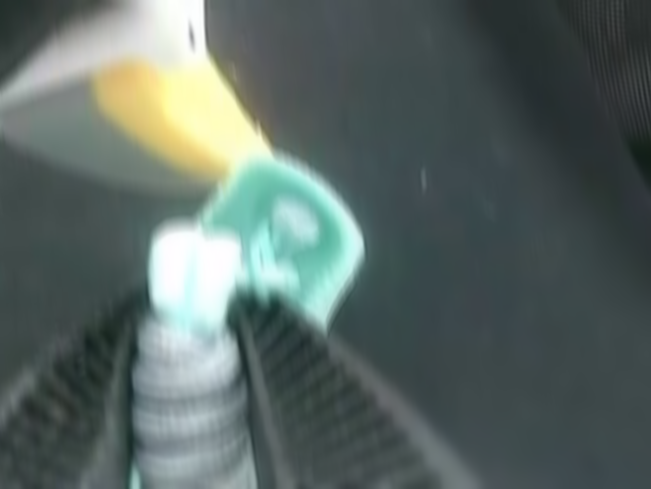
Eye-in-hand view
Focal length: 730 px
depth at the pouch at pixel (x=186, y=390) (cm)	11
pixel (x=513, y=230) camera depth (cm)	38
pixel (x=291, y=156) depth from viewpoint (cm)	33
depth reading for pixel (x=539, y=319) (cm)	37
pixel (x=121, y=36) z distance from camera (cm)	10
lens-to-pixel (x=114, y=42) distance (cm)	10
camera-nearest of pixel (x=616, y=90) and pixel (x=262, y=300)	pixel (x=262, y=300)
